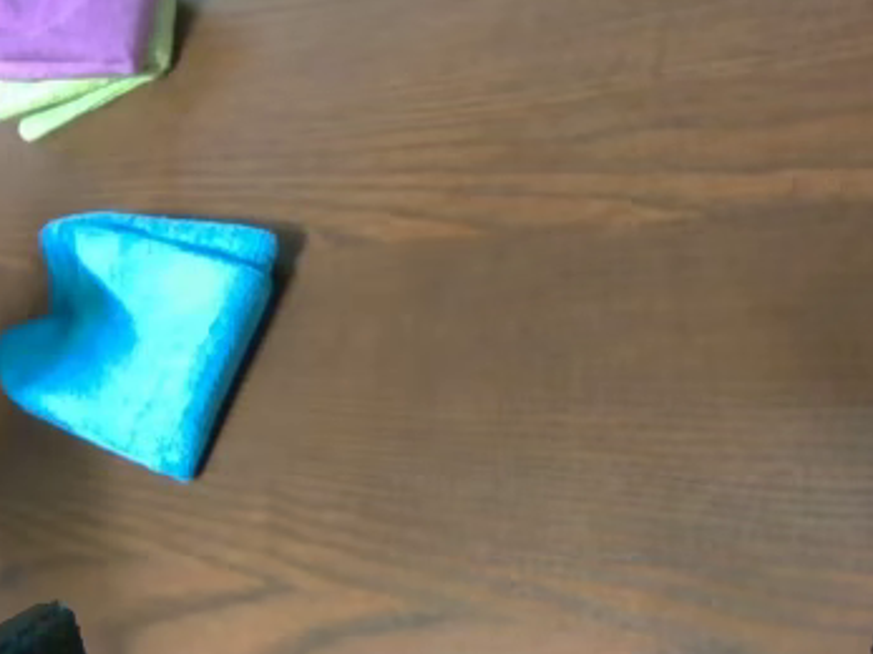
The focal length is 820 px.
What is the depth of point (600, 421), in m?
0.333
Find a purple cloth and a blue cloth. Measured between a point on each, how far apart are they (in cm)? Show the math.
Purple cloth: at (64, 3), depth ≈ 58.3 cm
Blue cloth: at (122, 365), depth ≈ 43.5 cm
Offset across the image ≈ 28.0 cm
Depth offset = 58.3 - 43.5 = 14.8 cm
Straight-line distance = sqrt(offset across the image^2 + depth offset^2) = sqrt(28.0^2 + 14.8^2) = 31.7 cm
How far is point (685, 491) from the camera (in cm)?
30.5
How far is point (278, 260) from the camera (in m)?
0.460
